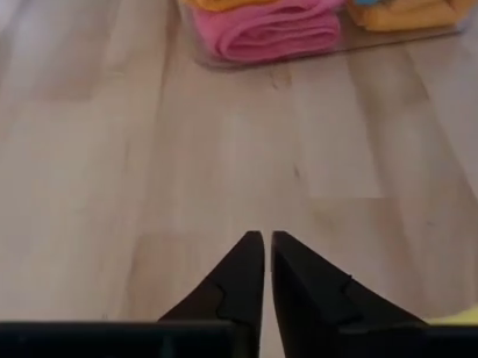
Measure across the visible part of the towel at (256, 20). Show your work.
Physical size ≈ 9.8 cm
Opposite edges: (198, 30), (335, 8)
Size in pixels = √((335 - 198)² + (30 - 8)²) = 139 px
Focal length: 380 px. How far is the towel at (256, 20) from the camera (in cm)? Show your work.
Depth = focal length × physical size / size in pixels = 380 × 9.8 / 139 = 26.8 cm
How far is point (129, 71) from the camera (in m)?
0.277
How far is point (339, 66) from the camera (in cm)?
28.0
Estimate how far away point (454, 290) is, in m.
0.181
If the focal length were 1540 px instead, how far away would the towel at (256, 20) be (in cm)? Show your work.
Depth = focal length × physical size / size in pixels = 1540 × 9.8 / 139 = 108.6 cm
